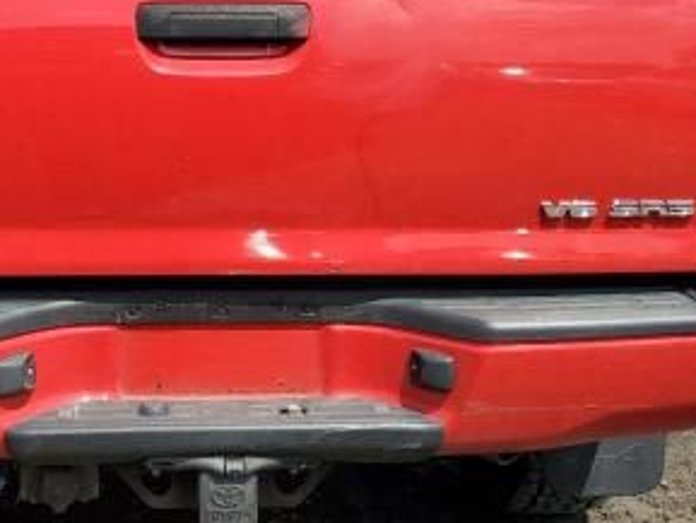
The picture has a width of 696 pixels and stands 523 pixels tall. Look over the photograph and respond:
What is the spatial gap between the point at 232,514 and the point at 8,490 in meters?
1.66

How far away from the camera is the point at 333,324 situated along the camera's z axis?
2.27 meters

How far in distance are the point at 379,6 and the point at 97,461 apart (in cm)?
104

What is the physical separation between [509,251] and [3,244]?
1.02 meters

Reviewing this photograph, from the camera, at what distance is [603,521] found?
11.8ft

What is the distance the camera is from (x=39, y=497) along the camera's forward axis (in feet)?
7.64

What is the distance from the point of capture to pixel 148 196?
2.15 m

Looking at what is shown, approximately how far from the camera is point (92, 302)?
218 centimetres

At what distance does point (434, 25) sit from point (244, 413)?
849mm

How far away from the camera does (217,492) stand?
2152 mm

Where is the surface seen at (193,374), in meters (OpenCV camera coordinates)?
(-0.32, 0.23, 2.25)

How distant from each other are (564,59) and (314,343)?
2.47ft

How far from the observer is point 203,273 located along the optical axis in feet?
7.20

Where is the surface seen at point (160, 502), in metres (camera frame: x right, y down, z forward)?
(-0.41, 0.52, 2.37)

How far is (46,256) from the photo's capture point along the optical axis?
214 cm

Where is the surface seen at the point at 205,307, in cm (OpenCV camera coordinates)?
(-29, 9, 224)

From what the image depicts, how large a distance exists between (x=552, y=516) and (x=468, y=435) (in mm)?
1473

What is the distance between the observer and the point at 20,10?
204cm
